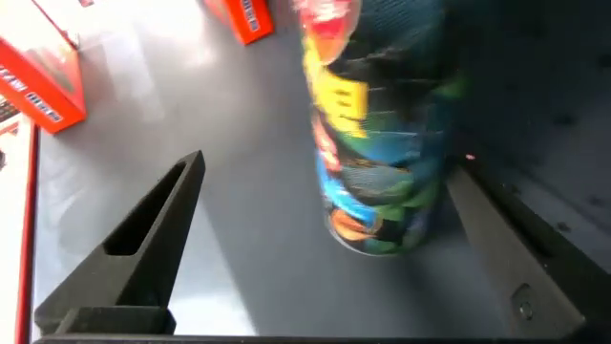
What's the spatial distance between pixel [78, 177] and pixel [133, 289] in centimetres? 29.3
quick q: pixel [351, 308] under 10 cm from the cam? no
how far is it pixel [34, 93] to pixel [520, 210]
[centimetres] 39.4
Please report the distance between the lens and pixel [293, 229]. [centimetres] 24.2
Not the pixel distance, the real one: how far is pixel [293, 229] from pixel [351, 308] in centimetres? 7.1
Check: pixel [78, 177] nearer than 13 cm to camera? no
Judging by depth only, is pixel [34, 93] nearer to the viewer than pixel [520, 210]? no
If I'm looking through this camera, how far away is pixel [53, 235] in centimetres? 26.7
